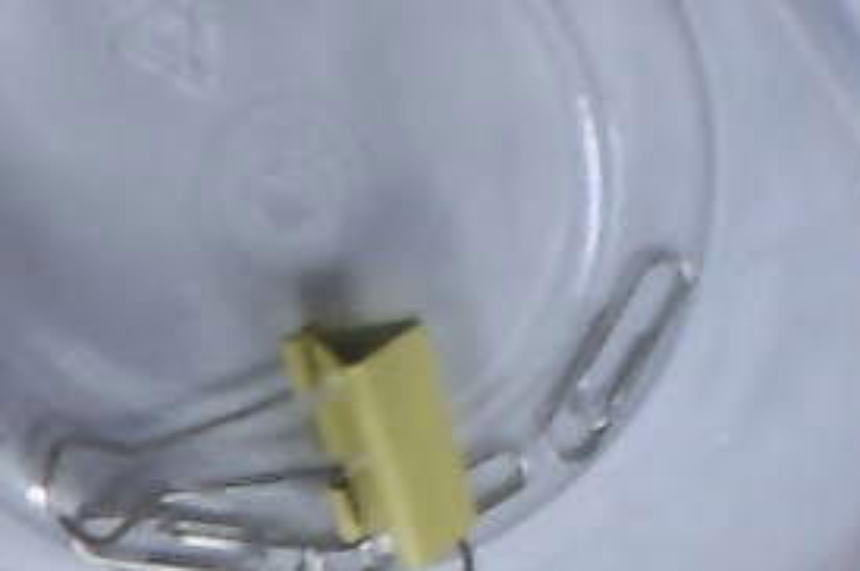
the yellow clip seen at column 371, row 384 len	3 cm
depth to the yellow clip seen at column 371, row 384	15 cm
